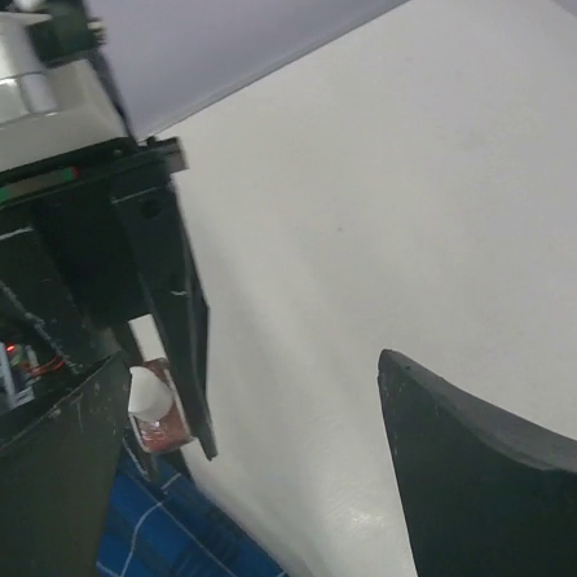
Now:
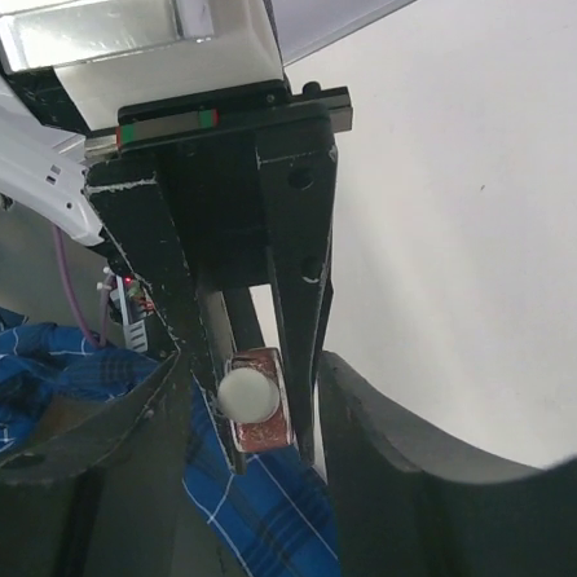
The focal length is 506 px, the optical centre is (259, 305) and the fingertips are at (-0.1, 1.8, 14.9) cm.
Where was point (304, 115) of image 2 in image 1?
[146, 161]
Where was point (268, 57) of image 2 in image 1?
[108, 122]
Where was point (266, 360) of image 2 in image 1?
[156, 369]
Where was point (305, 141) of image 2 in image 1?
[150, 180]
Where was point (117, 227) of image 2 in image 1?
[4, 272]
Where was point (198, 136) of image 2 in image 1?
[63, 188]
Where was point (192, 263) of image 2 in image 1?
[76, 297]
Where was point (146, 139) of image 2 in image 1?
[19, 196]
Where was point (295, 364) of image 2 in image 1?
[180, 367]
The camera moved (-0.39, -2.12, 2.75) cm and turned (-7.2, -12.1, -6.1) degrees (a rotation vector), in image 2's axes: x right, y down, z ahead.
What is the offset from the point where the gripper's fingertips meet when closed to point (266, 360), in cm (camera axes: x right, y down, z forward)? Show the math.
In image 1: (156, 369)
Lens distortion: small
Without the rotation = (156, 369) rotated by (7.2, 12.1, 6.1) degrees = (262, 299)
Disparity in y = 299 − 360 = -61 px
Pixels from centre = 299 − 305 = -6 px
Depth = (focal length × move down − pixels from centre × move ahead) ÷ disparity = (506 × (-2.12) − (-6) × 2.75) ÷ (-61) = (-1072.72 − (-16.5)) ÷ (-61) = -1056.22 ÷ (-61) = 17.3 cm
Right of the camera = (x − centre x) × depth ÷ focal length = (266 − 259) × 17.3 ÷ 506 = 0.2 cm
Down from the camera = (y − centre y) × depth ÷ focal length = (360 − 305) × 17.3 ÷ 506 = 1.9 cm
Offset = (right, down, depth) − fingertips = (0.2, 1.9, 17.3) − (-0.1, 1.8, 14.9) = (0.3, 0.1, 2.4) cm
Between the fingers? no
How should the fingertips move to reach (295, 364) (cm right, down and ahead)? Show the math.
In image 1: (180, 367)
Lens distortion: small
Without the rotation = (180, 367) rotated by (7.2, 12.1, 6.1) degrees = (285, 300)
Disparity in y = 300 − 364 = -64 px
Pixels from centre = 300 − 305 = -5 px
Depth = (focal length × move down − pixels from centre × move ahead) ÷ disparity = (506 × (-2.12) − (-5) × 2.75) ÷ (-64) = (-1072.72 − (-13.75)) ÷ (-64) = -1058.97 ÷ (-64) = 16.5 cm
Right of the camera = (x − centre x) × depth ÷ focal length = (295 − 259) × 16.5 ÷ 506 = 1.2 cm
Down from the camera = (y − centre y) × depth ÷ focal length = (364 − 305) × 16.5 ÷ 506 = 1.9 cm
Offset = (right, down, depth) − fingertips = (1.2, 1.9, 16.5) − (-0.1, 1.8, 14.9) = (1.3, 0.1, 1.6) cm
Between the fingers? maybe
